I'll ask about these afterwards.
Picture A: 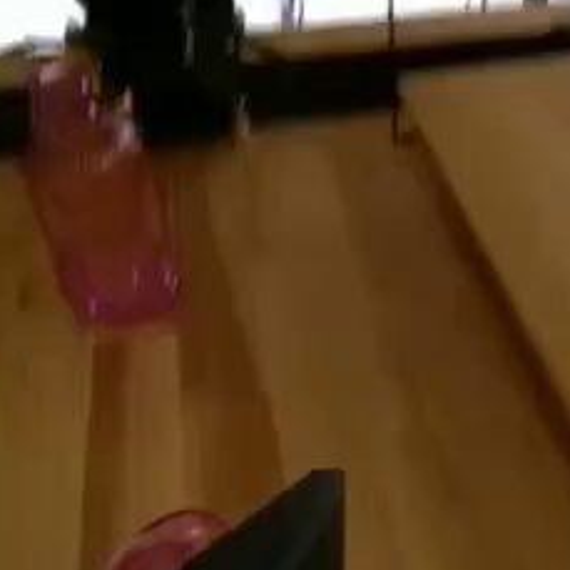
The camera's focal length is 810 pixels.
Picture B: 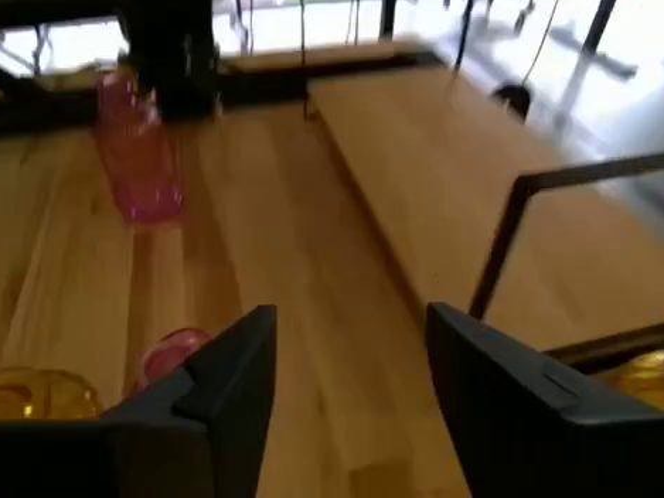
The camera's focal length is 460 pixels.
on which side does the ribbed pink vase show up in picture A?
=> left
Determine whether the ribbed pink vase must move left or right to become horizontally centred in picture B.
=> right
